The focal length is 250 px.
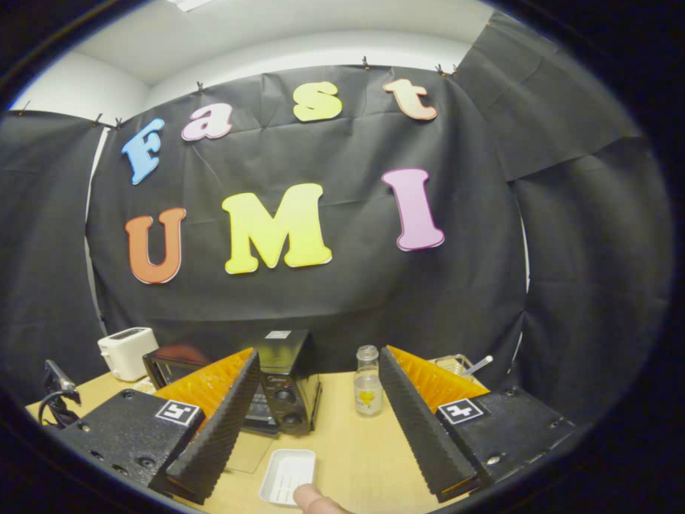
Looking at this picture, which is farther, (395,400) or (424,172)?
(424,172)

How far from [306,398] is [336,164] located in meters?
0.78

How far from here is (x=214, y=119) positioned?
29.61 inches

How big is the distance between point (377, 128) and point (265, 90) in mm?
537

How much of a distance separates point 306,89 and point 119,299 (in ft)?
4.46

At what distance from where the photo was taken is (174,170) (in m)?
0.74

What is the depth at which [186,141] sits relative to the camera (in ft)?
2.44

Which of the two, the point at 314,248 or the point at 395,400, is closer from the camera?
the point at 395,400

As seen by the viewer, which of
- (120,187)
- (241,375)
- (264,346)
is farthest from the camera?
(120,187)

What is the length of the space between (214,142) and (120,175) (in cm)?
57.4

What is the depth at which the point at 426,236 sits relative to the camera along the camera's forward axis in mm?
761

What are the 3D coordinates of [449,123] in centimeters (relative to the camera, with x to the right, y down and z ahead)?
(45.3, -61.0, 76.2)

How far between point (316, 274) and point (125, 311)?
0.90m

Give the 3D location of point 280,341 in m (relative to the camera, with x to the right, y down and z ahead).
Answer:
(-0.134, 0.213, 0.490)

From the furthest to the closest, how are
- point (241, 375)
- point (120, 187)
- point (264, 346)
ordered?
1. point (120, 187)
2. point (264, 346)
3. point (241, 375)

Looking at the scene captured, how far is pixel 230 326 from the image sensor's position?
0.74 m

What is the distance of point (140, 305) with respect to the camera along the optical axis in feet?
2.36

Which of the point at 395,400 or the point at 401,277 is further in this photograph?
the point at 401,277

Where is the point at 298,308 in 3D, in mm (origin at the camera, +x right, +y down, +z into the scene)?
(-142, 191, 757)

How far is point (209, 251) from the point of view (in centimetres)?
74.7

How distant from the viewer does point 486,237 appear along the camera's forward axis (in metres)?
0.75

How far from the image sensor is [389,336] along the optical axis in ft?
2.48

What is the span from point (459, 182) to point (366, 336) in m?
0.70
